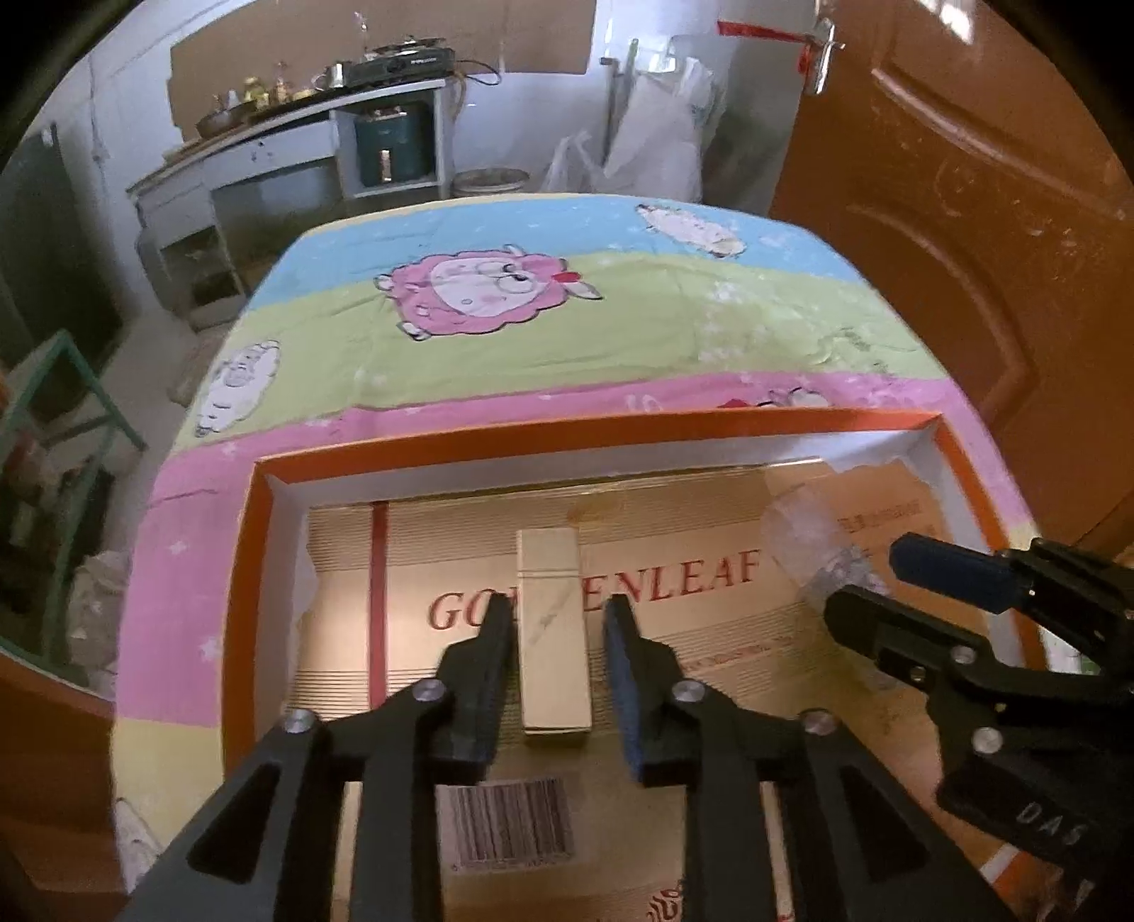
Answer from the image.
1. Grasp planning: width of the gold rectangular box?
Looks like 18 mm.
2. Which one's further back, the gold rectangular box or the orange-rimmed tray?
The orange-rimmed tray lies farther out.
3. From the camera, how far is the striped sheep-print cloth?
Roughly 209 mm.
